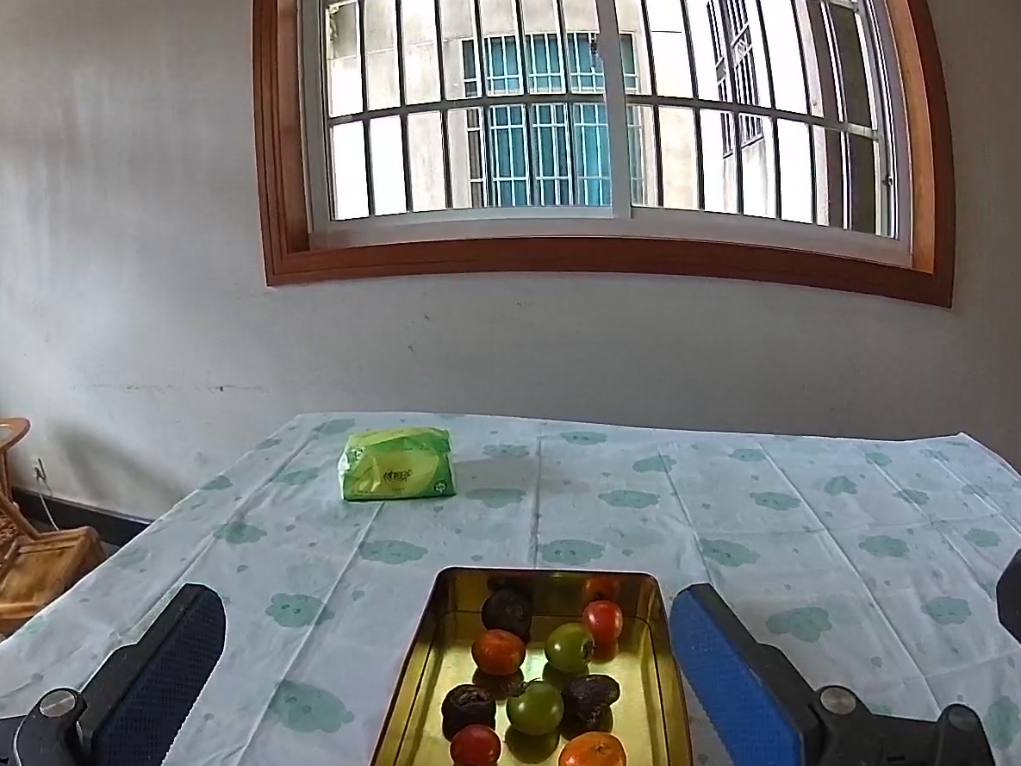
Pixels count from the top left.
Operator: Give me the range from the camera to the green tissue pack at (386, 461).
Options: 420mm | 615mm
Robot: 615mm
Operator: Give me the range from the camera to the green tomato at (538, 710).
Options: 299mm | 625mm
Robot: 299mm
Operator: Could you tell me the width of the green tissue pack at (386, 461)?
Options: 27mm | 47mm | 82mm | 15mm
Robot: 82mm
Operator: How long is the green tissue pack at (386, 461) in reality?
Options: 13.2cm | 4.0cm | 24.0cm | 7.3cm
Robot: 13.2cm
